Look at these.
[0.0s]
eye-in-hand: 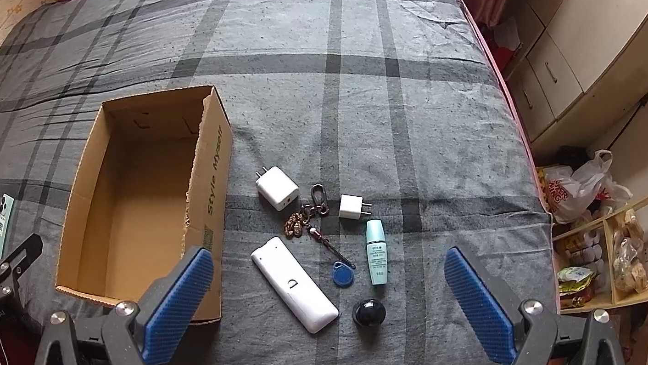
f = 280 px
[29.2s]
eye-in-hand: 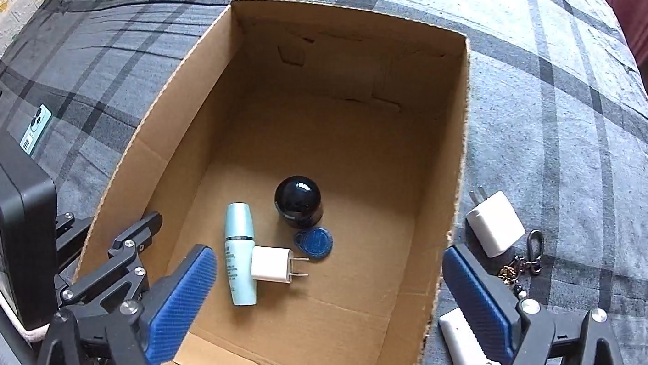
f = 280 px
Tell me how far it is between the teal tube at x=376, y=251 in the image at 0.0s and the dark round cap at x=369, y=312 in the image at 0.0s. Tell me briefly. roughly 8.0 centimetres
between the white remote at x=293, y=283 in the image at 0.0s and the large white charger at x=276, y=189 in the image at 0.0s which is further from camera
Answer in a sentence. The large white charger is farther.
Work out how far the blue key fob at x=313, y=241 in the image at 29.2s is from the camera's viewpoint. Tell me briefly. 23.5 centimetres.
